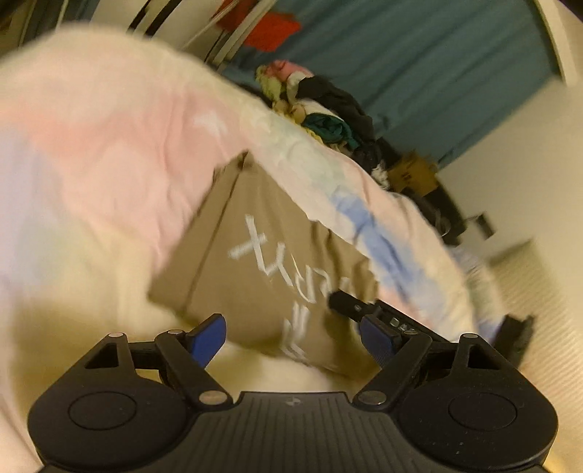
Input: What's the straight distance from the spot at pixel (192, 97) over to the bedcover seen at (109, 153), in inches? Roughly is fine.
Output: 8 in
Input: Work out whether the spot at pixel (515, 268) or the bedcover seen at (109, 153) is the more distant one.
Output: the spot at pixel (515, 268)
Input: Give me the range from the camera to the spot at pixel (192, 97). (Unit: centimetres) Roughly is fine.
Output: 36 cm
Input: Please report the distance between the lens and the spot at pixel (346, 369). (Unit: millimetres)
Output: 257 mm
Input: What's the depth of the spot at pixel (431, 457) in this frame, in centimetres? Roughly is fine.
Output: 4 cm
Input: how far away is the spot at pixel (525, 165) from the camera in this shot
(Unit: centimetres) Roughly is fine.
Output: 139 cm
